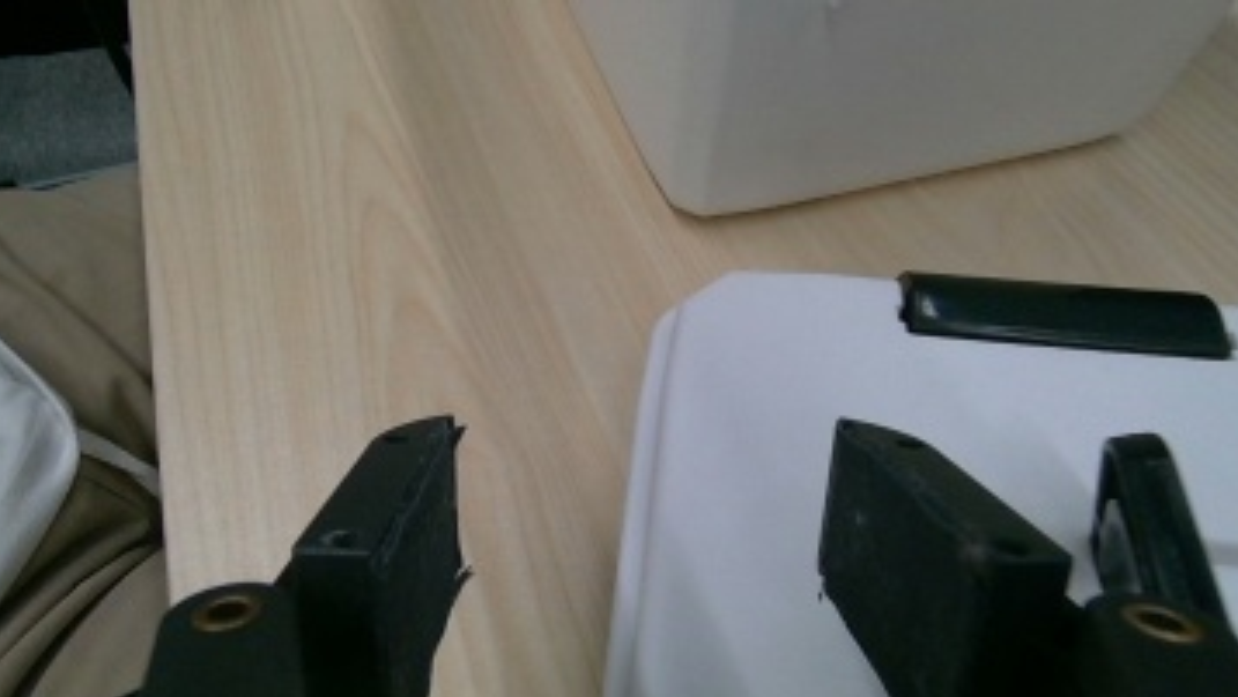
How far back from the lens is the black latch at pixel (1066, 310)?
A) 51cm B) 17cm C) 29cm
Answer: B) 17cm
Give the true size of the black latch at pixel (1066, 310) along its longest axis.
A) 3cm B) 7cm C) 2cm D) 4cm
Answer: B) 7cm
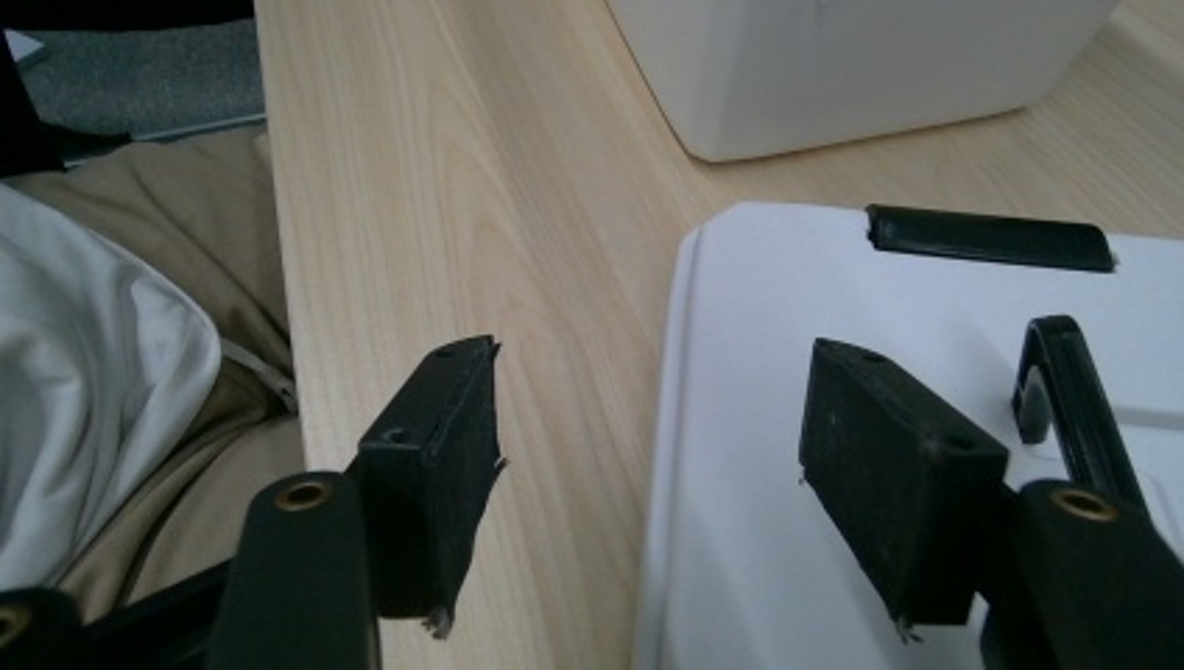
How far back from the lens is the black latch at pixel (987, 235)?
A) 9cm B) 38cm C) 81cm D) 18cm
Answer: D) 18cm
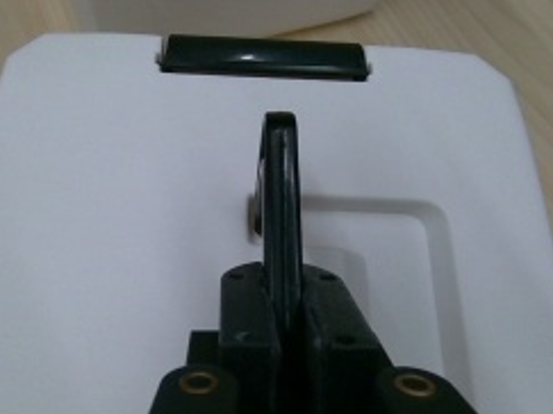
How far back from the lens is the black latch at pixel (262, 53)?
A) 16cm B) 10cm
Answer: A) 16cm
